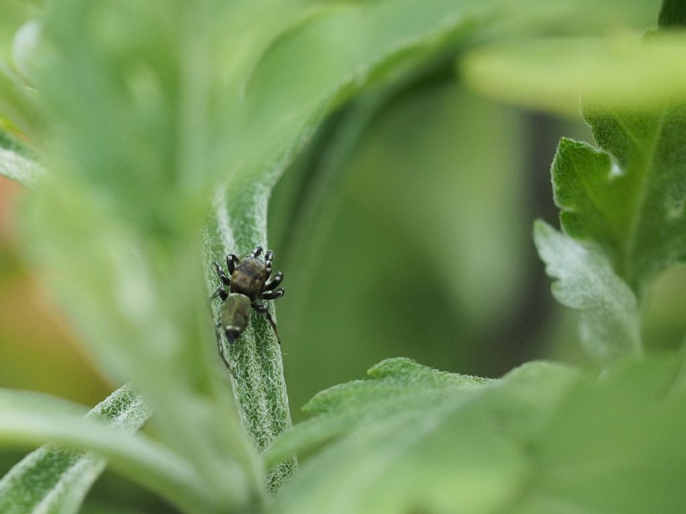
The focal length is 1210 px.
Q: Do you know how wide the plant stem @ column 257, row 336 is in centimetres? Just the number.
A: 0.3
